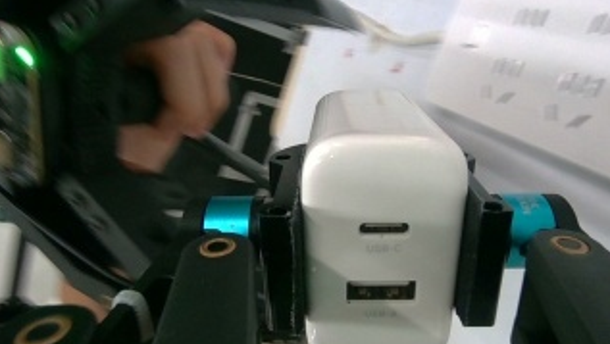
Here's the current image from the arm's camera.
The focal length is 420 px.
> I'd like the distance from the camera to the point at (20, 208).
5.4in
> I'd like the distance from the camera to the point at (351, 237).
3.5in
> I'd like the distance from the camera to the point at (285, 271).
3.4in
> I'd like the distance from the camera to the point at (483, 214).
3.1in
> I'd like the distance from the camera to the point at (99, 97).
5.6in
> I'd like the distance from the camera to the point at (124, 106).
6.5in
